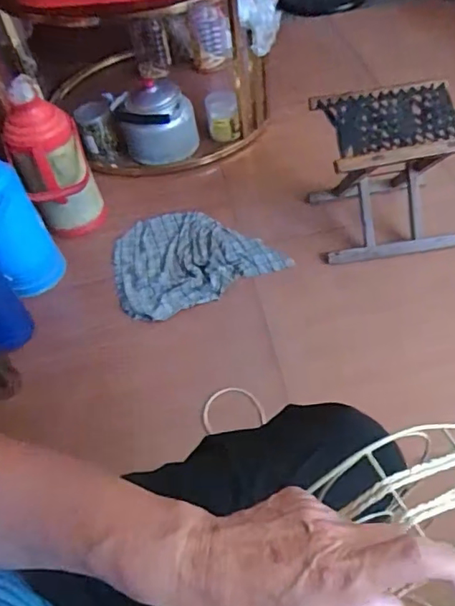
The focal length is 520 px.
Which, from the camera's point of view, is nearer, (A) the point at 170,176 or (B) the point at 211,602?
(B) the point at 211,602

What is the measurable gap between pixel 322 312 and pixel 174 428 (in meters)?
0.39

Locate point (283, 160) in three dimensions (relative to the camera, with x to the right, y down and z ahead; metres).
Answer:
(0.151, -0.383, 1.373)

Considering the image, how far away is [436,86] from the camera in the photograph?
1087 millimetres

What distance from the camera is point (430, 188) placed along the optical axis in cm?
131.0

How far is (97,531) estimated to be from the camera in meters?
0.34

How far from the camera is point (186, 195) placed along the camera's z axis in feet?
4.65

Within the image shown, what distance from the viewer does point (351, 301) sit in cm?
112.8

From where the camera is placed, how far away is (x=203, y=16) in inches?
60.15

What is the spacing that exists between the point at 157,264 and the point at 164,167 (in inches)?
12.94

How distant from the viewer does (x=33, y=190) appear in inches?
47.62

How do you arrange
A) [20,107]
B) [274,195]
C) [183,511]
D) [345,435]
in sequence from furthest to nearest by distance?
[274,195] → [20,107] → [345,435] → [183,511]

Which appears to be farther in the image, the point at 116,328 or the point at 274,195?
the point at 274,195

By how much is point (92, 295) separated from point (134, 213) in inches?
12.15

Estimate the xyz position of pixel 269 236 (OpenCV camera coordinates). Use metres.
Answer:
(0.108, -0.171, 1.305)

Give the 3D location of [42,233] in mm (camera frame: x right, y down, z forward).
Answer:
(-398, -151, 1143)

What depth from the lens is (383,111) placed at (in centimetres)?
110.3

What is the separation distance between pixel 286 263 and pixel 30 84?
0.66 m

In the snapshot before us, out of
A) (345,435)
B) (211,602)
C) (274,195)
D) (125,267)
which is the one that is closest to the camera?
(211,602)

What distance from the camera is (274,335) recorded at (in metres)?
1.12

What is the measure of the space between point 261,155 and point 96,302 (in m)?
0.59

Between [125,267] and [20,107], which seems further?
[125,267]

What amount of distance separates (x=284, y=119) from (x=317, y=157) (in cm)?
19.1
